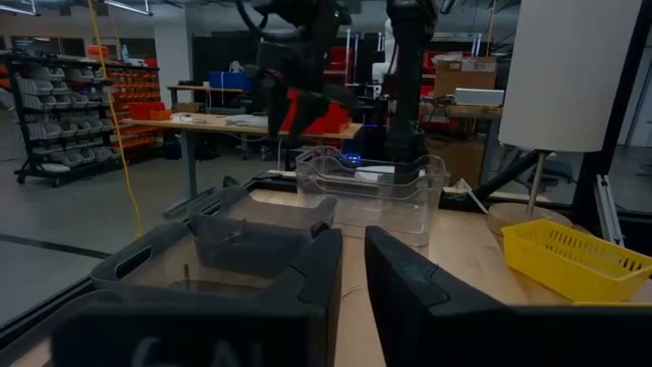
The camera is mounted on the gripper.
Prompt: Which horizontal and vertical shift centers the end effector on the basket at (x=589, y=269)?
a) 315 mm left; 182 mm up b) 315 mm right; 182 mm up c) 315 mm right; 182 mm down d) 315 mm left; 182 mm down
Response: c

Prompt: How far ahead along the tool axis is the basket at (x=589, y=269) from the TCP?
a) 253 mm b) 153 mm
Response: a

